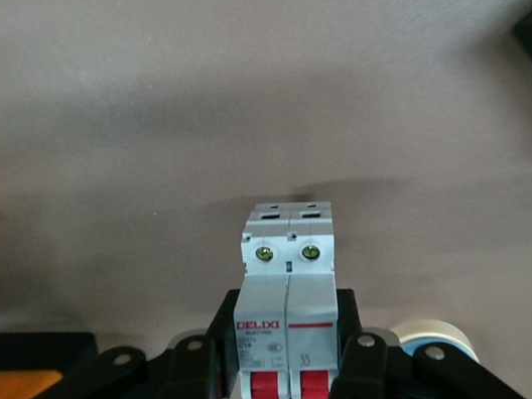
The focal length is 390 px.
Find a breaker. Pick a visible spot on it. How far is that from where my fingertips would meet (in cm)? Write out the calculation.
Where the fingertips would meet: pixel (290, 309), depth ~ 16.4 cm
Breaker: pixel (286, 307), depth ~ 14.1 cm
Ahead = object depth - fingertip depth = 14.1 - 16.4 = -2.3 cm
Right of the fingertips ~ 0.0 cm
Down from the fingertips ~ -0.9 cm
Total distance = sqrt(ahead**2 + right**2 + down**2) = sqrt((-2.3)**2 + 0.0**2 + (-0.9)**2) = 2.5 cm
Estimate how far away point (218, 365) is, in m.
0.115
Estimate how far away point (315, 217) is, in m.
0.179
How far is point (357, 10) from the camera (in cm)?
18.9
